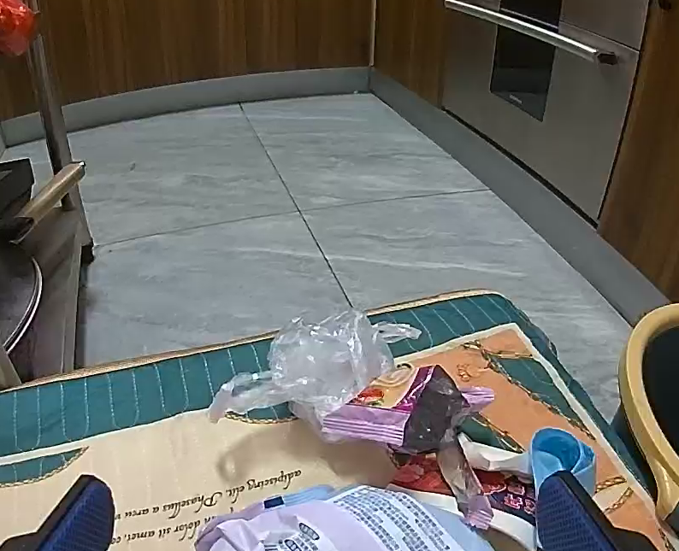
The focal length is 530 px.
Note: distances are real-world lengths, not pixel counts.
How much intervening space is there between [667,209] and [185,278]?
2.540 feet

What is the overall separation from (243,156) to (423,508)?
1.136 m

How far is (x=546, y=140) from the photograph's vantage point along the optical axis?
927 millimetres

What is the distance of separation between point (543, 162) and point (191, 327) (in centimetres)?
70.8

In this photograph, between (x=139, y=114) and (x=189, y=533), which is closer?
(x=189, y=533)

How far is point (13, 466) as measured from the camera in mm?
290

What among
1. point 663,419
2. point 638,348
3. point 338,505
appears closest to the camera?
point 338,505

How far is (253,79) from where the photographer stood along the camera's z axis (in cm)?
156.6

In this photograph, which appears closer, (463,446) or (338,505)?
(338,505)

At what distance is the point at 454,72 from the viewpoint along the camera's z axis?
119.5cm

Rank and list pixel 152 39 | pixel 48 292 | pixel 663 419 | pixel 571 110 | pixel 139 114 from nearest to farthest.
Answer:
pixel 663 419, pixel 48 292, pixel 571 110, pixel 152 39, pixel 139 114

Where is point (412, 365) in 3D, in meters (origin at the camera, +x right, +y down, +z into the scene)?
(0.054, 0.066, 0.384)

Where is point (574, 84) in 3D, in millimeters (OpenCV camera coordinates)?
(409, -344, 817)

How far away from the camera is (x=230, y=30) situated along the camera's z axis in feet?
4.756

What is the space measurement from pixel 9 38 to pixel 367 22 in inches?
53.70

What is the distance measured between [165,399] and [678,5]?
2.598 ft

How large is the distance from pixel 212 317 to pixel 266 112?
37.11 inches

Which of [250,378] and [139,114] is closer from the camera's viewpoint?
[250,378]

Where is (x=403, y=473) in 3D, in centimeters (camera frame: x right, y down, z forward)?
(3.9, 11.8, 29.9)

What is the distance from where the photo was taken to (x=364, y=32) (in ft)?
5.198

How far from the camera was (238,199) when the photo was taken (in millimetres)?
1079

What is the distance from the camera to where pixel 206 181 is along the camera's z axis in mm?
1146

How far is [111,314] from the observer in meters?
0.772
